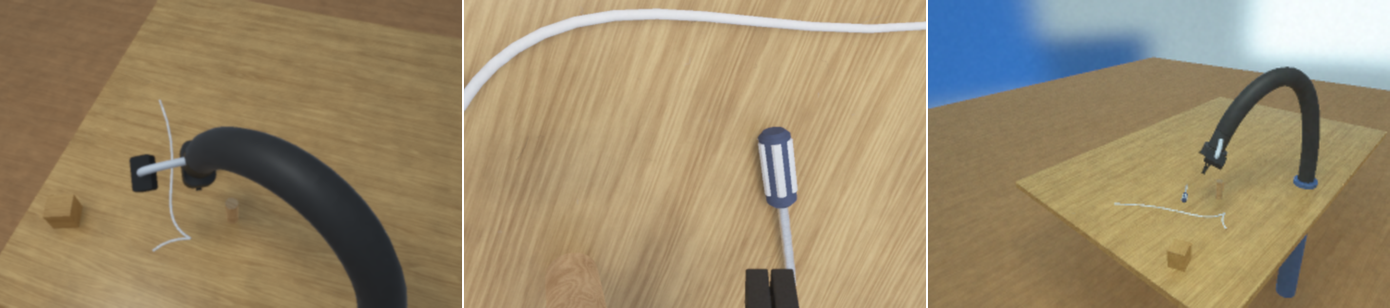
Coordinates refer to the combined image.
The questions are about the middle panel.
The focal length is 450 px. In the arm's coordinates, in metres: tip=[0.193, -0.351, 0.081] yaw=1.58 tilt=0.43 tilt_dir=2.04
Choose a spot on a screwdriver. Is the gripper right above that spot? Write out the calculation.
Screwdriver: pixel (779, 181)
Where the gripper would land: (651, 139)
Gap right in the image ≈ 0.069 m
Gap up in the image ≈ -0.029 m
Image right, in the arm's axes = (cos(yaw), sin(yaw)) = (cos(1.58), sin(1.58)) = (-0.009, 1.000)
Image up, in the arm's axes = (-sin(yaw), cos(yaw)) = (-1.000, -0.009)
Move = gap right × image right + gap up × image up = 0.069 × (-0.009, 1.000) + (-0.029) × (-1.000, -0.009) = (0.028, 0.069) m
New position = tip + move = (0.193, -0.351) + (0.028, 0.069) = (0.221, -0.282) m
Distance to move = √(0.028² + 0.069²) = 0.074 m
Lined up (within 0.02 m)? 0.074 ≥ 0.02, so no
